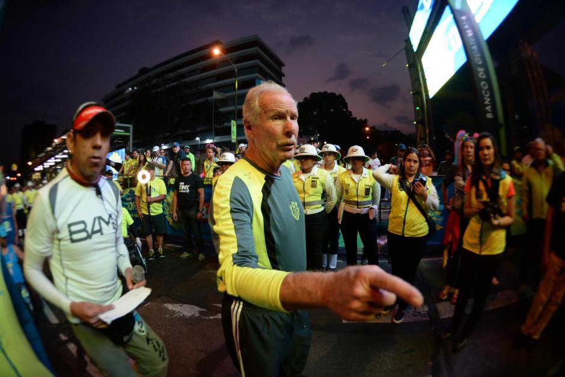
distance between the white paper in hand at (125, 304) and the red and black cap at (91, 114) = 0.8 metres
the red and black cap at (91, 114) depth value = 1.2 metres
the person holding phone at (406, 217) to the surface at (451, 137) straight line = 1.8 metres
